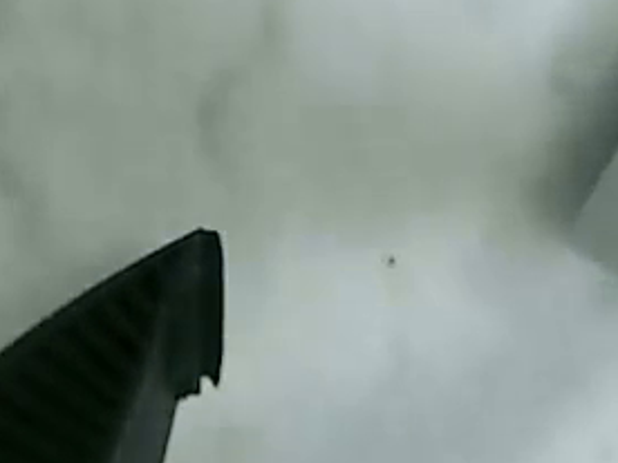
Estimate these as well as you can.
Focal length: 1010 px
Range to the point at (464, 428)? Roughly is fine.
about 6 inches
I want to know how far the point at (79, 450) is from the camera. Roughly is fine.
about 4 inches
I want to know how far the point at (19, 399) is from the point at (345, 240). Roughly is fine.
about 2 inches
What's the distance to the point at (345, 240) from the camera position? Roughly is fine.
about 6 inches
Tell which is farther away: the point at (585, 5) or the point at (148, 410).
the point at (585, 5)
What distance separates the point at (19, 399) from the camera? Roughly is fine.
about 4 inches
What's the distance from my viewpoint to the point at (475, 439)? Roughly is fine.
about 6 inches
